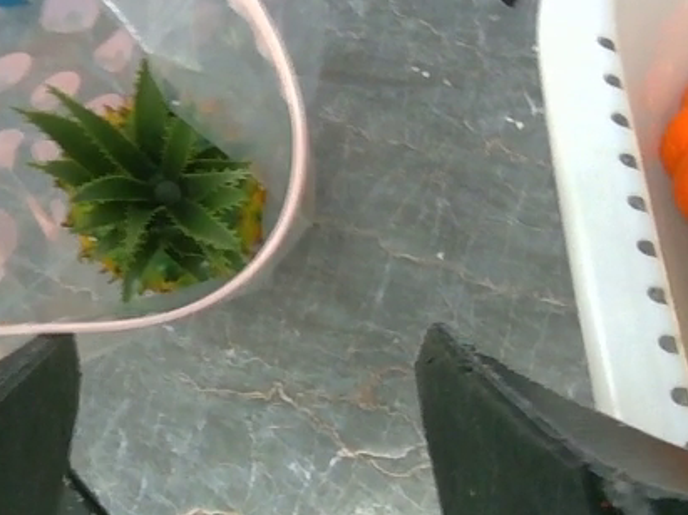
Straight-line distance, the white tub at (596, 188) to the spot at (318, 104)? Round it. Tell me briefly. The white tub at (596, 188) and the spot at (318, 104) sit about 25 centimetres from each other.
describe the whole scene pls The wrist view looks down on a grey stone-patterned surface with pale and brownish veins, with two dark gripper fingers at the bottom. At upper left, a clear container with a pink rim holds a spiky green-topped item that looks like a pineapple. Along the right edge is a white container with a row of holes in its rim and something orange inside.
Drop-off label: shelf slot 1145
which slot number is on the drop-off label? It's slot 1145.
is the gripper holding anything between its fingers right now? No, the gap between the fingers is empty.
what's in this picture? A gripper's dark fingers over a grey marbled surface, with a pineapple-like item in a clear pink-rimmed container on the left and a white bin holding something orange on the right.
